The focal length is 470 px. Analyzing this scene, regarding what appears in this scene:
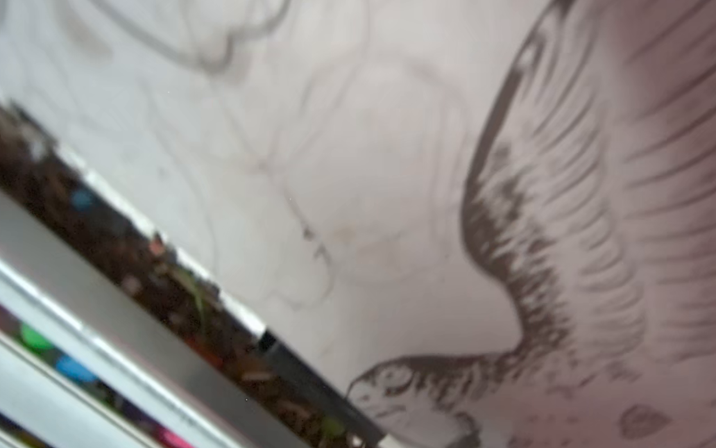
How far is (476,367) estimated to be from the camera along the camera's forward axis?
0.080 meters

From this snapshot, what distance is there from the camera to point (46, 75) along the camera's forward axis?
0.227ft

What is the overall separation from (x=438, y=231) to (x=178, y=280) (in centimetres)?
6.2

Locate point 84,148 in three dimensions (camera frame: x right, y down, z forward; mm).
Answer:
(-39, -10, 74)

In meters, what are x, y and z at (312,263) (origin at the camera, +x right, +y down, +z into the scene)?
(-0.007, 0.006, 0.076)

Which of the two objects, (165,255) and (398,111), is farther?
(165,255)

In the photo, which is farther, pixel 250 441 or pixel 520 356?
pixel 250 441

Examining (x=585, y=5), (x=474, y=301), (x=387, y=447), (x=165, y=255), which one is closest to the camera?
(x=585, y=5)

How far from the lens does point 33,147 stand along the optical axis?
9.3 cm

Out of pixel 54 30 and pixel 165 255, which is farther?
pixel 165 255

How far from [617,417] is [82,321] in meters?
0.099

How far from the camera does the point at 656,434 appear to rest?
8.0 cm

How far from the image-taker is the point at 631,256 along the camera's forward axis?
6.4 centimetres

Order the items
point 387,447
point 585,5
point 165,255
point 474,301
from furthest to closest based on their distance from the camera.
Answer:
point 387,447 → point 165,255 → point 474,301 → point 585,5

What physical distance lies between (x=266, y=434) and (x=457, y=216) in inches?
2.78

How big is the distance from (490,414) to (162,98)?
0.073 m

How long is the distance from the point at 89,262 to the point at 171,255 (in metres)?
0.016

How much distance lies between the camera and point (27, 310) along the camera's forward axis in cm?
9.2

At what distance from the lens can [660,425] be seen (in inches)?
3.11

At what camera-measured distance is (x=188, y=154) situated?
0.233 feet

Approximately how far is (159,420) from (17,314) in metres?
0.032

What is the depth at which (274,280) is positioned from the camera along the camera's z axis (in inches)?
3.14

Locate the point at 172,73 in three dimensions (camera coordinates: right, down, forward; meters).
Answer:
(-0.024, -0.019, 0.065)
